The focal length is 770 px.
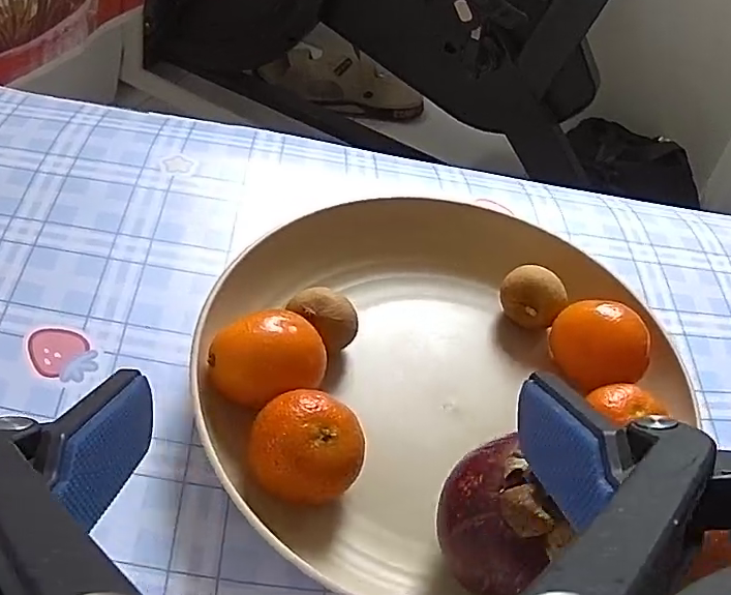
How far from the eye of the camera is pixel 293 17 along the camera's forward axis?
3.500ft

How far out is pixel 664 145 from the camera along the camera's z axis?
1.197 m

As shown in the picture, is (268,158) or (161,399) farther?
(268,158)

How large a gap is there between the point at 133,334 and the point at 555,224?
222mm

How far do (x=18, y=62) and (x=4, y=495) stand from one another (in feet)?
2.999

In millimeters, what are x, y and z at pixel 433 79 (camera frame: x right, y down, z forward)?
(97, -304, 1048)

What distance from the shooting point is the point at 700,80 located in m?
1.149

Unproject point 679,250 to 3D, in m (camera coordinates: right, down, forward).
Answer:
(0.172, -0.022, 0.398)

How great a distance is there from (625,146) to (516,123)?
27.0 cm

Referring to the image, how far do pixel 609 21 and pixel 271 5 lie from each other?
0.552 metres

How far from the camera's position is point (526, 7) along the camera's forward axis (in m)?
0.924

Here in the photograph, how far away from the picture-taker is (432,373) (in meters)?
0.303

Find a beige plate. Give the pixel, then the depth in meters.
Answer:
[430, 327], 0.320 meters

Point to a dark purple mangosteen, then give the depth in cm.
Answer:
(497, 522), 21.9 cm

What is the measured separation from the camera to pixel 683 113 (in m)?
1.197

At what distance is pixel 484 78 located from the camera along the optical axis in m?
0.997

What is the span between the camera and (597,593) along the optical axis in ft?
0.219

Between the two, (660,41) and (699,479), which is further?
(660,41)
